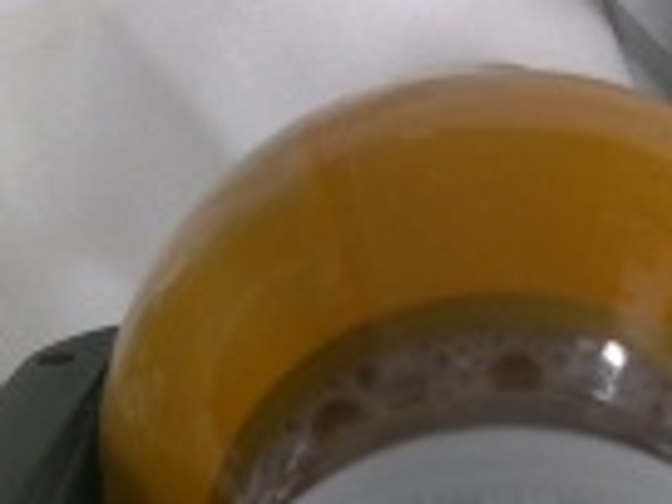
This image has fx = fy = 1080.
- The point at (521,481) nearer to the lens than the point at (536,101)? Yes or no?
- Yes
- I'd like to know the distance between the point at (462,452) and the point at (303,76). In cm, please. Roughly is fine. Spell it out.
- Seventeen centimetres
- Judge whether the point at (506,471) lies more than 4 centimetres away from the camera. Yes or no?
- Yes
